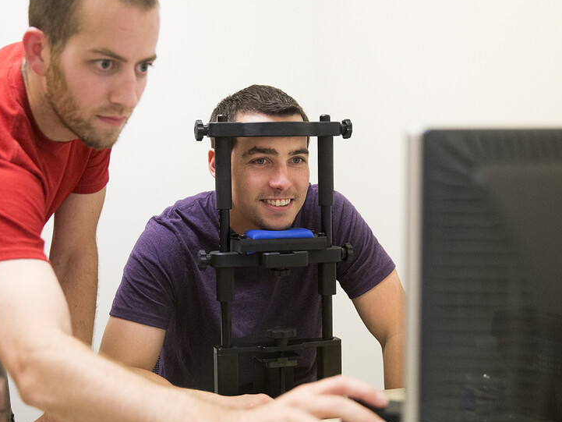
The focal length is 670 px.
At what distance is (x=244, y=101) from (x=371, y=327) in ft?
2.25

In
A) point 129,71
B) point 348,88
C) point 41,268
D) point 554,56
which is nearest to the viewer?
point 41,268

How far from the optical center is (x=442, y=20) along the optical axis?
2.12 meters

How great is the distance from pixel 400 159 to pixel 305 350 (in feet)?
3.04

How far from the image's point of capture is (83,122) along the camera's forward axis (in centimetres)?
107

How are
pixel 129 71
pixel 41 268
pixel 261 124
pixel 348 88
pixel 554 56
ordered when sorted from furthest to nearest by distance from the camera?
pixel 348 88
pixel 554 56
pixel 261 124
pixel 129 71
pixel 41 268

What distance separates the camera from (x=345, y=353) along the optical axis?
281 cm

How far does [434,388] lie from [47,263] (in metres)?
0.51

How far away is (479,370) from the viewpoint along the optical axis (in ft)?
1.75

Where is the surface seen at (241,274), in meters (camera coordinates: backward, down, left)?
(-1.70, 0.16, 0.10)

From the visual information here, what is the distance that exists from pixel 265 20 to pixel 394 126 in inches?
36.1

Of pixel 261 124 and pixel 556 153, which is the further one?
pixel 261 124

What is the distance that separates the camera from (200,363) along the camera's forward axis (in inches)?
67.7

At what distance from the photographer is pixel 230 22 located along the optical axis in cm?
290

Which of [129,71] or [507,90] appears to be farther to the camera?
[507,90]

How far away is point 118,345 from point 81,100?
73 centimetres

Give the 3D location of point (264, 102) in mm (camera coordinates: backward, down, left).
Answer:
(-1710, -276, 42)

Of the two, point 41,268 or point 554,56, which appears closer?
point 41,268

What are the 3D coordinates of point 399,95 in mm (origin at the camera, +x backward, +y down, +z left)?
(-2356, -401, -410)

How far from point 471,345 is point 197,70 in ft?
8.15

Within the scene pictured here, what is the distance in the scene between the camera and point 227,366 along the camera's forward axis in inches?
53.7

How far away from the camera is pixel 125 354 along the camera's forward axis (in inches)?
61.4

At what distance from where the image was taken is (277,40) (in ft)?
9.77
